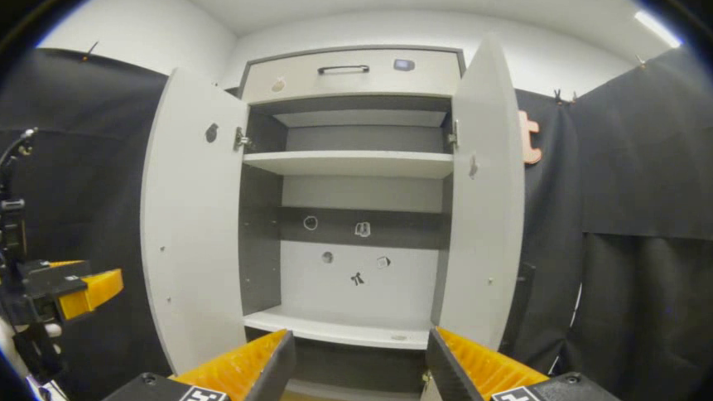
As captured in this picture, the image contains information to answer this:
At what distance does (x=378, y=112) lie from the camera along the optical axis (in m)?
0.699

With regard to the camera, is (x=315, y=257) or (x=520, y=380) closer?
(x=520, y=380)

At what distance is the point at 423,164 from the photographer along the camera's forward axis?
57.3cm

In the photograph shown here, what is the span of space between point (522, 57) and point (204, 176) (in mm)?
1709

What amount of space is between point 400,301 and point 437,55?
851 millimetres

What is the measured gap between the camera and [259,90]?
1.925ft

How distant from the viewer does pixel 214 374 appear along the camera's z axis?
0.077 metres

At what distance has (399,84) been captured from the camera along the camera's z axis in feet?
1.785

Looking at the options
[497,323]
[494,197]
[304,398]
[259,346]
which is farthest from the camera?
[304,398]

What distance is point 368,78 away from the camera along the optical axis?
55.7 cm

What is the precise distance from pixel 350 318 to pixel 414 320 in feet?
0.714

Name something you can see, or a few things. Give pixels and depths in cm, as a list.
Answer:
- handle (344, 69): 57.0 cm

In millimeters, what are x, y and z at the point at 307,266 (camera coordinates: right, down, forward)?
(-173, 259, 890)

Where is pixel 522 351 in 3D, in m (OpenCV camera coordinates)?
(0.837, 0.818, 0.919)

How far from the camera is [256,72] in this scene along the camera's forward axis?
595 millimetres

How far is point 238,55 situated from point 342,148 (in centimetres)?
133.1

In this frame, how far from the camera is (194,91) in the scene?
39.9 centimetres

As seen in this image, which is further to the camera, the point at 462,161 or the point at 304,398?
the point at 304,398
